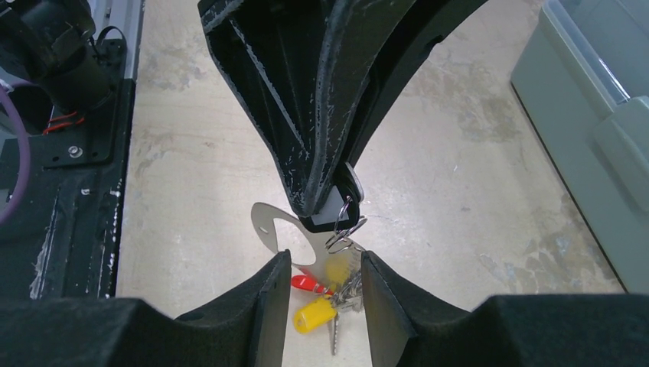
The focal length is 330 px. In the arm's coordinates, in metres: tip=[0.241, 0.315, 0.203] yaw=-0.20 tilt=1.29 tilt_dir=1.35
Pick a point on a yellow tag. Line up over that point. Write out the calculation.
Yellow tag: at (316, 313)
Where the gripper would land: (316, 302)
Gap right in the image ≈ 0.001 m
Gap up in the image ≈ -0.009 m
Image right, in the arm's axes = (cos(yaw), sin(yaw)) = (cos(-0.20), sin(-0.20)) = (0.980, -0.199)
Image up, in the arm's axes = (-sin(yaw), cos(yaw)) = (0.199, 0.980)
Move = gap right × image right + gap up × image up = 0.001 × (0.980, -0.199) + (-0.009) × (0.199, 0.980) = (-0.001, -0.009) m
Goal = tip + move = (0.241, 0.315) + (-0.001, -0.009) = (0.240, 0.306) m
Length of the move = √((-0.001)² + (-0.009)²) = 0.009 m
Lined up before moving (within 0.02 m)? 0.009 < 0.02, so yes
